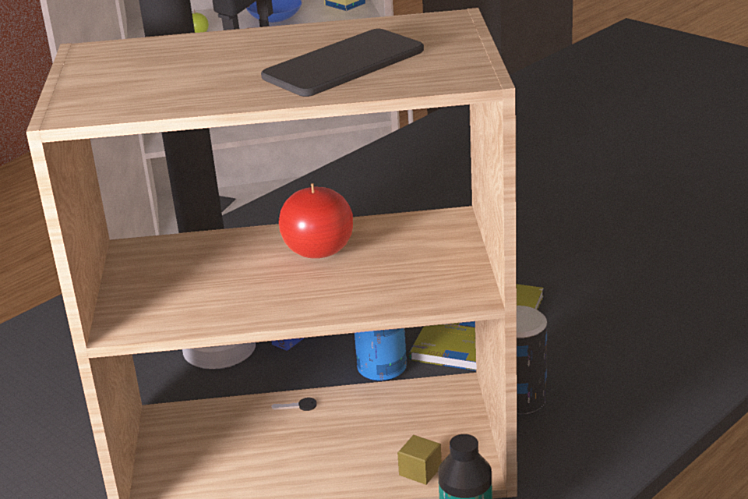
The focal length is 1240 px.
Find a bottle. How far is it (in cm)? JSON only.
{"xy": [464, 471], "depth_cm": 128.5}
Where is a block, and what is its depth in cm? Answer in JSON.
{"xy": [419, 459], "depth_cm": 139.0}
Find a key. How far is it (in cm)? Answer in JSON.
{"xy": [301, 405], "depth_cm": 154.2}
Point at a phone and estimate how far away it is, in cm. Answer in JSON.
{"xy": [341, 61], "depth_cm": 121.0}
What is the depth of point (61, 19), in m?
2.642
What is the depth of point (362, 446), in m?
1.472
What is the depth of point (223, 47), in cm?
128.6
